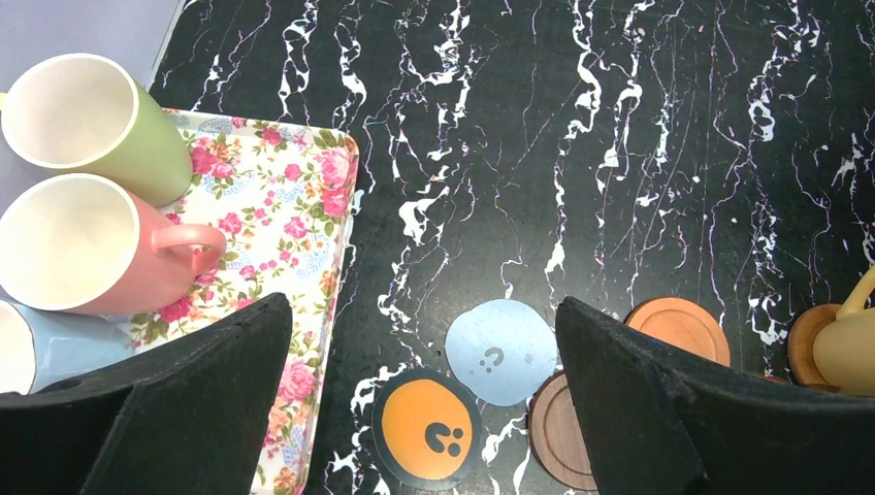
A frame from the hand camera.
<question>If the floral tray at column 268, row 193 were pushed a little toward the left edge of the frame, would it get farther from the centre?</question>
<answer>Yes</answer>
<question>Would panning the wrist camera slightly left bring the orange-brown coaster at column 670, row 319 nearer the image centre?</question>
<answer>No</answer>
